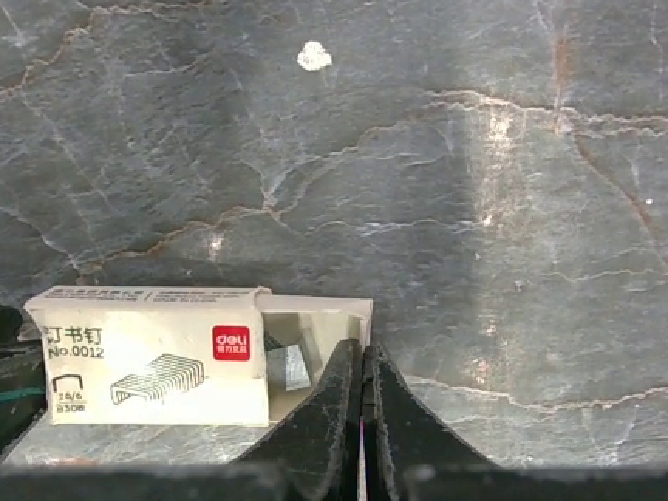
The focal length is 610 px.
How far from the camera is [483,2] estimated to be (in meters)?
0.13

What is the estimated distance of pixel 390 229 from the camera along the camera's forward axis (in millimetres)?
145

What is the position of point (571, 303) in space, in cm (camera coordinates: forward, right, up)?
(14.5, 5.8, -1.3)

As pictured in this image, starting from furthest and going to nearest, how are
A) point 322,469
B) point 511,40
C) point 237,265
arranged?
1. point 237,265
2. point 511,40
3. point 322,469

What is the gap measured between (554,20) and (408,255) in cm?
6.0

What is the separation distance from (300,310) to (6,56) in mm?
88

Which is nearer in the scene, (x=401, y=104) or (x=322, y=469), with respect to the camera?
(x=322, y=469)

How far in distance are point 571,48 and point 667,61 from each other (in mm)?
21

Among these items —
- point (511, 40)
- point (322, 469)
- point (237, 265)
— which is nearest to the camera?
point (322, 469)

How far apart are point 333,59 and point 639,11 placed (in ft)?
0.21

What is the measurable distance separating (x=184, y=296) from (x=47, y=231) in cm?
3.9

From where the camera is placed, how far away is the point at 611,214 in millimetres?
138

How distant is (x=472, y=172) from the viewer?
13.9 centimetres

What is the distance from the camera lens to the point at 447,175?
140 mm

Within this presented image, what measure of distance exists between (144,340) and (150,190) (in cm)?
3.6

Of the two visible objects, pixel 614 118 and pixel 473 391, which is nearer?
pixel 614 118

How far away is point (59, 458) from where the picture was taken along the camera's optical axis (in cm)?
17.5

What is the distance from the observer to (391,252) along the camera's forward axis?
0.15m

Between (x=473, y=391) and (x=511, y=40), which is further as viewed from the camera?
(x=473, y=391)

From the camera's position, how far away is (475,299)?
148 mm

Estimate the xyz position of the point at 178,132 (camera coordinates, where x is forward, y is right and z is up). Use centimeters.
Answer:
(14.4, -3.6, 2.7)

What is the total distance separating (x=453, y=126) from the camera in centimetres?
13.7

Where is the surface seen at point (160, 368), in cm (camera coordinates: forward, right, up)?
(14.4, -4.1, -2.8)
